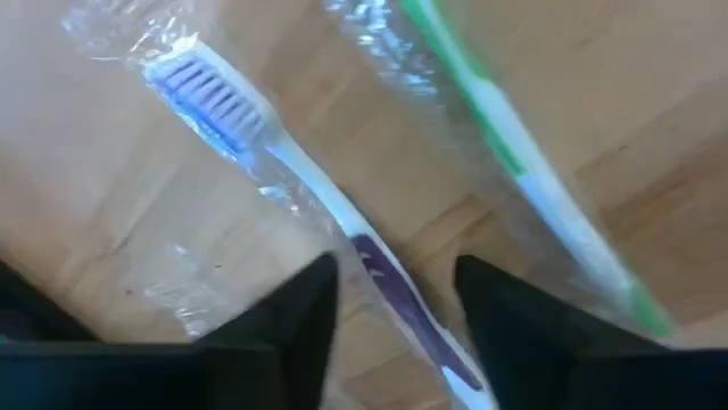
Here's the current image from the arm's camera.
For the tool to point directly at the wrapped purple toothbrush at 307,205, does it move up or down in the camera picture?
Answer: Up.
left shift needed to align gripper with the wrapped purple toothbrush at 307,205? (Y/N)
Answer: Y.
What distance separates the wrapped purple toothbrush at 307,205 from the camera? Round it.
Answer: Approx. 3 inches.
